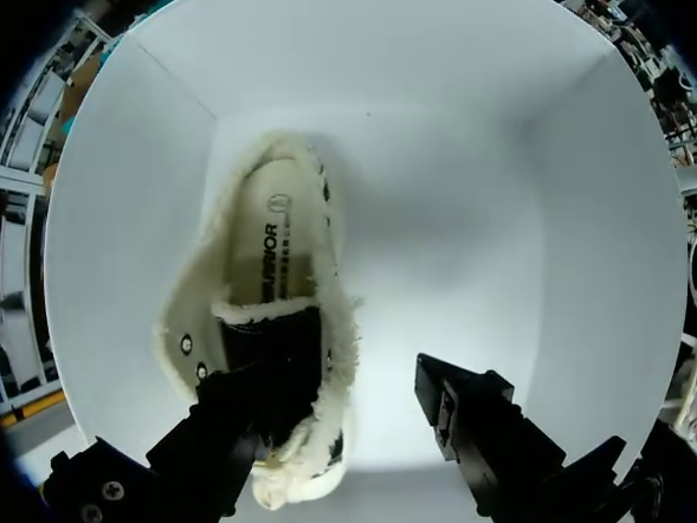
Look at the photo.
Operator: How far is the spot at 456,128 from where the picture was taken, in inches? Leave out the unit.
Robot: 7
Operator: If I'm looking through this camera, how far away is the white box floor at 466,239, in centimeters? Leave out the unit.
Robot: 17
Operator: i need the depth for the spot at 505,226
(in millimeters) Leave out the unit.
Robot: 169
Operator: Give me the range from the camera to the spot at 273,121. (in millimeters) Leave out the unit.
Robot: 175
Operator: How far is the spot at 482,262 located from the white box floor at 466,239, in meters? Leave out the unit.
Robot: 0.02
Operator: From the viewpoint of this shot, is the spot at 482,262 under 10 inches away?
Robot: yep
